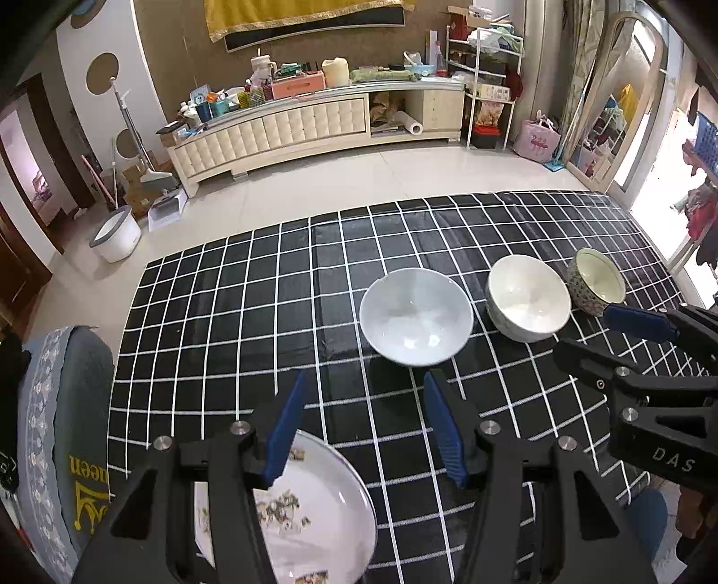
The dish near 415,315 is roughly 11 centimeters across.
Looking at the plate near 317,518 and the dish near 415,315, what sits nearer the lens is the plate.
